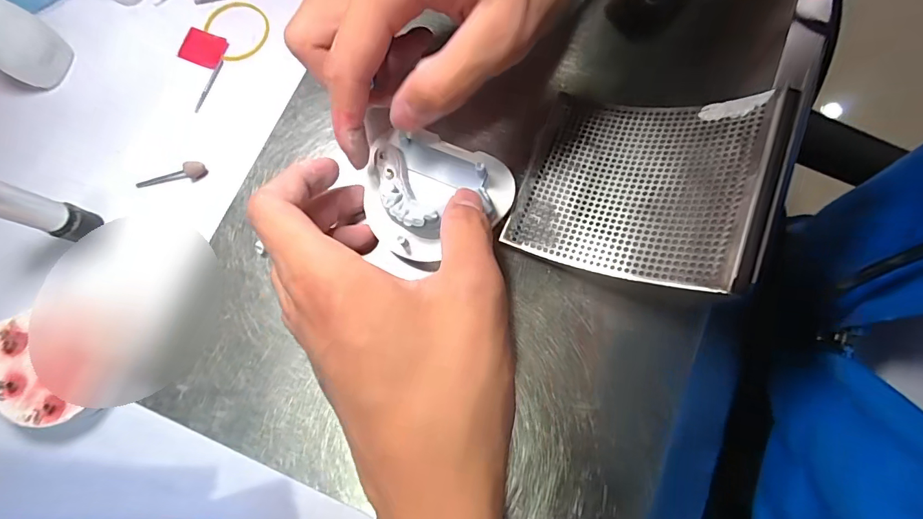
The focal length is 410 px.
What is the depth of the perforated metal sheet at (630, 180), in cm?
20.5
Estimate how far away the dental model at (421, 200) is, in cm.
21.2
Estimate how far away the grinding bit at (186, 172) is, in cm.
23.7
